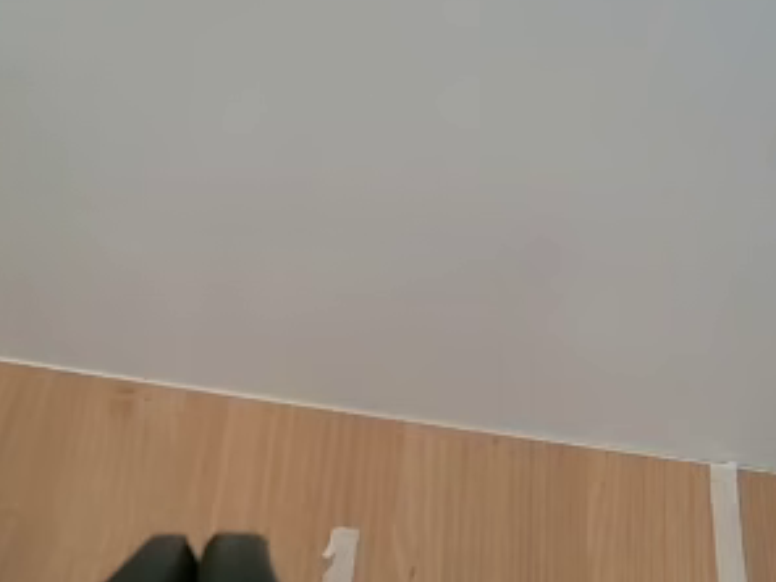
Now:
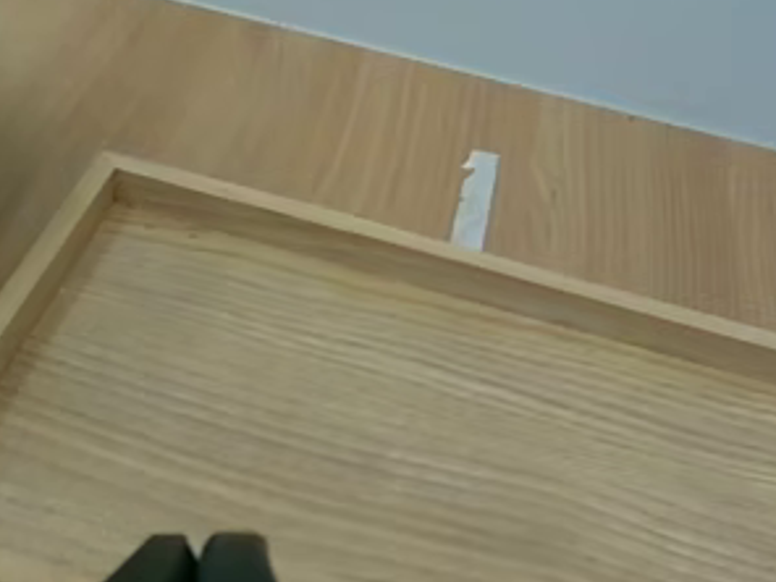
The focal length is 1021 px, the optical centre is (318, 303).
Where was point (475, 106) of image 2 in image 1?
[338, 458]
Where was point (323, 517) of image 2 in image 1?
out of view
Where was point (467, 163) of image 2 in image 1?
[328, 549]
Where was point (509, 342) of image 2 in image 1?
out of view
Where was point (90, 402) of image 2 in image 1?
out of view
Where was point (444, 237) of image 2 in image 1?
out of view
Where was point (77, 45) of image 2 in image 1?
out of view
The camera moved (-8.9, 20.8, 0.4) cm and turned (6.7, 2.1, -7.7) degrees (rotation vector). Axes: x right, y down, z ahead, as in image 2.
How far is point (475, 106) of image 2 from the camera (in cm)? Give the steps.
In image 1: (338, 458)
Lens distortion: small
Without the rotation = (338, 458) rotated by (-6.7, -2.1, 7.7) degrees = (271, 581)
Parallax in y = 581 - 106 = 475 px
Pixels from centre = 581 - 303 = 278 px
Depth = (focal length · move down - pixels from centre · move ahead) / parallax = (1021 · 20.8 - 278 · 0.4) / 475 = (21236.8 - 111.2) / 475 = 21125.6 / 475 = 44.5 cm
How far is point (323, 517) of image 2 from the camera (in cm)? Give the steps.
In image 1: out of view, so can't triangulate
Depth by eye ≈ 27.4 cm
